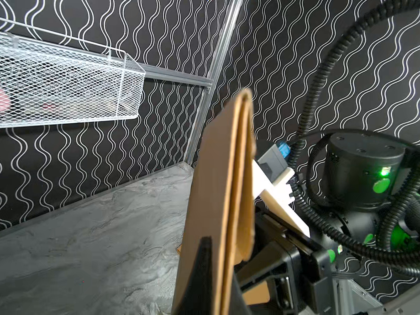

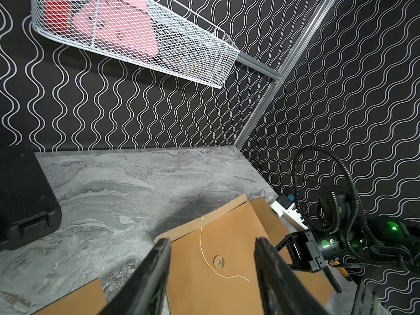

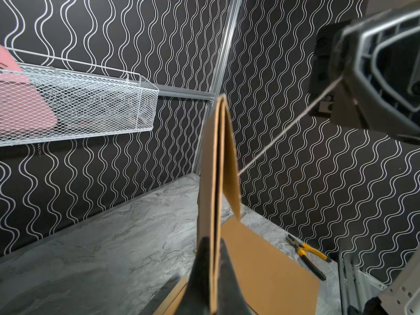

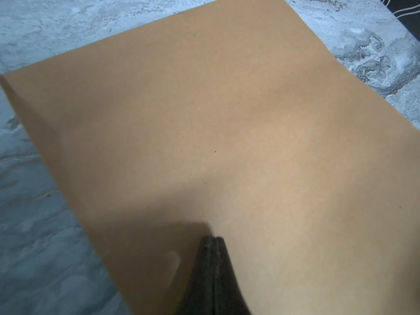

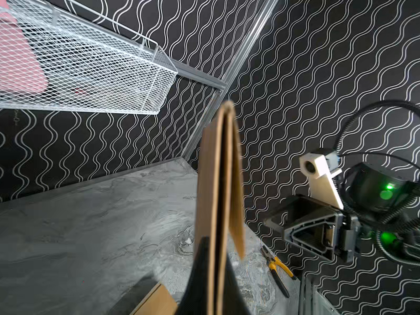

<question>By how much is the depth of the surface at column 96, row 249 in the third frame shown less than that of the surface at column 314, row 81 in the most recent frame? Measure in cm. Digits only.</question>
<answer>14.0</answer>
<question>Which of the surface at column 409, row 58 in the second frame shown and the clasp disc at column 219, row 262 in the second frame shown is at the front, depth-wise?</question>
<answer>clasp disc at column 219, row 262 in the second frame shown</answer>
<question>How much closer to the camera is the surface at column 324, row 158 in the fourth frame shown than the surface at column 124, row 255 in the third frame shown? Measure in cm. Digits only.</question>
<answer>37.1</answer>
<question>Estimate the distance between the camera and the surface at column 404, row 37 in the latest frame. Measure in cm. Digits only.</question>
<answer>48.1</answer>
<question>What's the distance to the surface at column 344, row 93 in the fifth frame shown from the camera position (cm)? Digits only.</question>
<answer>57.9</answer>
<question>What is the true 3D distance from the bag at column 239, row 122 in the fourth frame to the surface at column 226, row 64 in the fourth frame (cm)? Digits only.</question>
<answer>4.4</answer>
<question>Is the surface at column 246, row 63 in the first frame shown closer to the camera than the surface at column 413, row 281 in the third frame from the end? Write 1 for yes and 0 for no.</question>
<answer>0</answer>
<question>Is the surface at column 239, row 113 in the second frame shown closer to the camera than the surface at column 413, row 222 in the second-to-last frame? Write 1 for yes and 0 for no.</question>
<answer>0</answer>
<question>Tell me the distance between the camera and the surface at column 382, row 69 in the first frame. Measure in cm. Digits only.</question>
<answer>47.6</answer>
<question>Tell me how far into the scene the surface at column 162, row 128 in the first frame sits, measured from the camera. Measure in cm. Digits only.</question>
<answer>73.1</answer>
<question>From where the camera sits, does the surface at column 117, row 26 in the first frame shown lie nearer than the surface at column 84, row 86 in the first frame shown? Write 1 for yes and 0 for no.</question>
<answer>0</answer>
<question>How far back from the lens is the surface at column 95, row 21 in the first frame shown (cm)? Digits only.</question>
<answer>39.6</answer>
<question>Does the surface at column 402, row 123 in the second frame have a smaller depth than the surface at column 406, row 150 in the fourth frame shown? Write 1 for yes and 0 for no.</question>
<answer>0</answer>
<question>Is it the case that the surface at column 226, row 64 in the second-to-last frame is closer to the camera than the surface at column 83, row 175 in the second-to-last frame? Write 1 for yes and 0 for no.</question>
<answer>0</answer>
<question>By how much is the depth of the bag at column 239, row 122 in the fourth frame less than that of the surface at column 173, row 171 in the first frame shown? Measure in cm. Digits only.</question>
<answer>71.8</answer>
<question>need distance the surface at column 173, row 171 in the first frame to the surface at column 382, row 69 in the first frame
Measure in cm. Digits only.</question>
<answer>80.3</answer>
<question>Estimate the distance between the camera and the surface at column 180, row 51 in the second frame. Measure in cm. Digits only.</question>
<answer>37.3</answer>
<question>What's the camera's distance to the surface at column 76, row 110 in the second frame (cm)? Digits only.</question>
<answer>45.5</answer>
